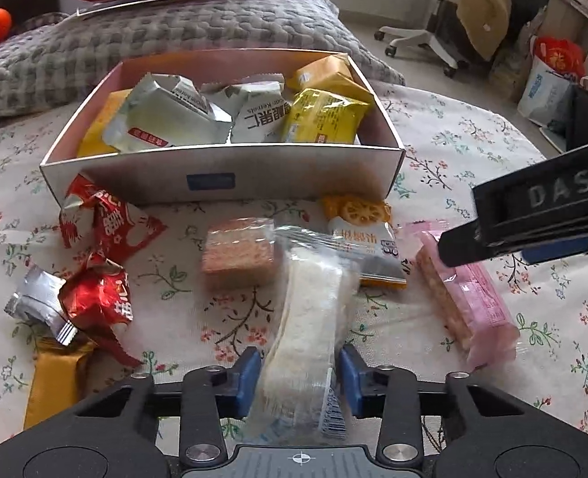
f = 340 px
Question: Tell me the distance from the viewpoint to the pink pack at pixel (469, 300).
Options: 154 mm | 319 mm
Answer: 154 mm

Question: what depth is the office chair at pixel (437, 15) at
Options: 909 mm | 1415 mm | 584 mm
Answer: 1415 mm

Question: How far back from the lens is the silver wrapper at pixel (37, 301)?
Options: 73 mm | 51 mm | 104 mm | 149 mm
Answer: 149 mm

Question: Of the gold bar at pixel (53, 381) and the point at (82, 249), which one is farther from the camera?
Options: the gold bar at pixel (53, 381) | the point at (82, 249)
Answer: the point at (82, 249)

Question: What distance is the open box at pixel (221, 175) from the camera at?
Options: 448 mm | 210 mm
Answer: 210 mm

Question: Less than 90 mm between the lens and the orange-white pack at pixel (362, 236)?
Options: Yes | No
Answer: No

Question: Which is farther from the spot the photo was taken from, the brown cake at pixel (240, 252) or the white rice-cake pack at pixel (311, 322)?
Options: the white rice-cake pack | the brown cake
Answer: the brown cake

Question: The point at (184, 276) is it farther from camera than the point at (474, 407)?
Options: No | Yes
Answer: Yes

